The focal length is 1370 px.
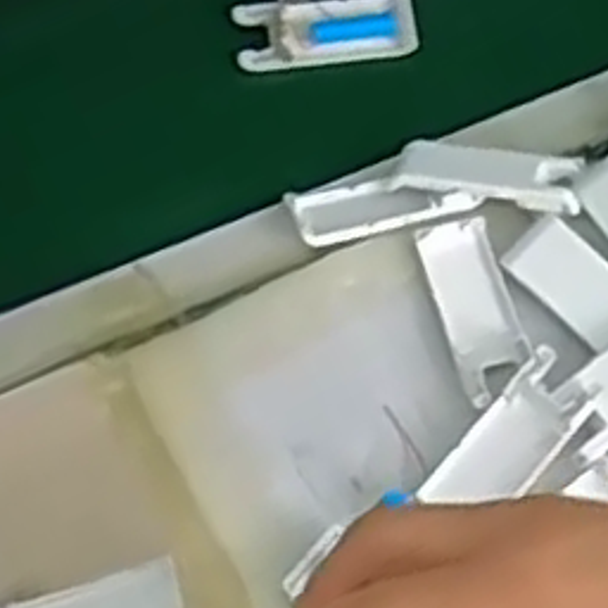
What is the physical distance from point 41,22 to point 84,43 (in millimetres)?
33

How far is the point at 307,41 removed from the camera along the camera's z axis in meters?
0.79

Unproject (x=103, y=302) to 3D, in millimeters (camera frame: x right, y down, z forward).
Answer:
(-104, -1, 721)

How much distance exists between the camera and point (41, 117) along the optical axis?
3.239ft

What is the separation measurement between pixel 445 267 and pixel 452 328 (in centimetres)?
3.5

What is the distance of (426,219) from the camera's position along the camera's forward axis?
0.72 m

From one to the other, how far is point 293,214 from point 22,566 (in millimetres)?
219

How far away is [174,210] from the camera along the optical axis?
0.99 metres

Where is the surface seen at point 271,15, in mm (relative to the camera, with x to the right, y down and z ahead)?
(-19, -169, 794)

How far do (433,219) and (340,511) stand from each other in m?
0.16

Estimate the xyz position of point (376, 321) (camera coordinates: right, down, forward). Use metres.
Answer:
(0.037, 0.009, 0.707)

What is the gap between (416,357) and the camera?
2.288ft

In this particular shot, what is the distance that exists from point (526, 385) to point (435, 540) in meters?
0.36

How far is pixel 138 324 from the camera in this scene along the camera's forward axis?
28.27 inches

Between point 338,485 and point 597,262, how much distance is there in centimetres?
17.6

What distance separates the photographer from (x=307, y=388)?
27.21 inches

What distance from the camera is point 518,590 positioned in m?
0.30

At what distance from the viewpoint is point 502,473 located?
2.181ft
